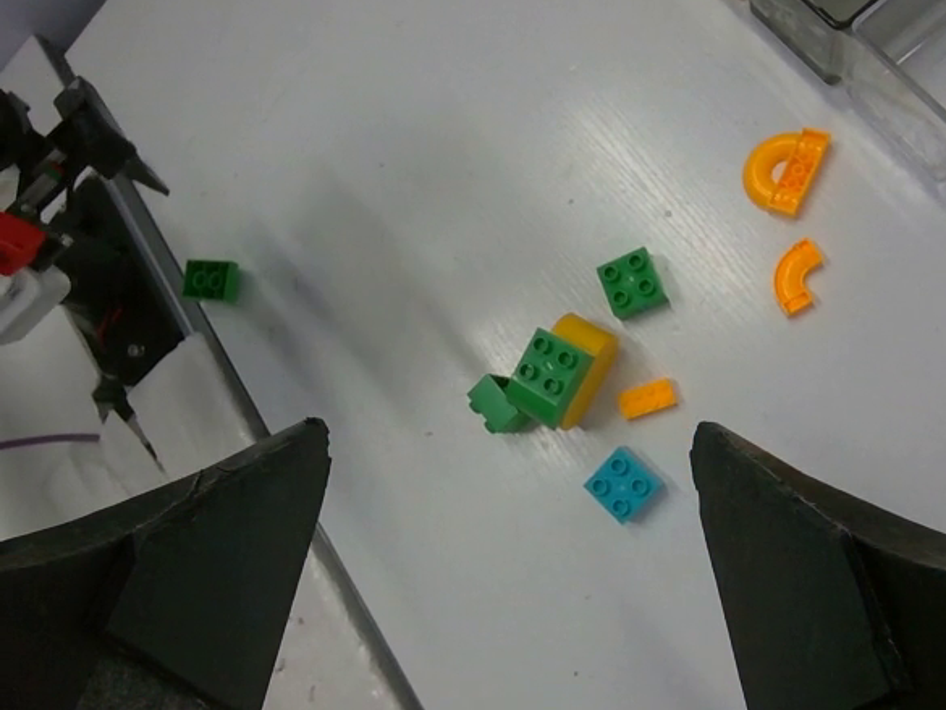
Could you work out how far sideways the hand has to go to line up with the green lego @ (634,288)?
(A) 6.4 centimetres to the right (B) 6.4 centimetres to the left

A

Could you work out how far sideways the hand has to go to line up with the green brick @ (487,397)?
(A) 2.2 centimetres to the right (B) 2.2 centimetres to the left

B

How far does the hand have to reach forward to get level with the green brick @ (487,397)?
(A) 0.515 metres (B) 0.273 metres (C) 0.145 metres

C

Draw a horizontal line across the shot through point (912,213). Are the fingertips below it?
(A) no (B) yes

B

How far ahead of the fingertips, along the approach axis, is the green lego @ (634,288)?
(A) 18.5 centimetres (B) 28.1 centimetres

A

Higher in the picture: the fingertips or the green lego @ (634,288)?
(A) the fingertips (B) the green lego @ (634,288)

B

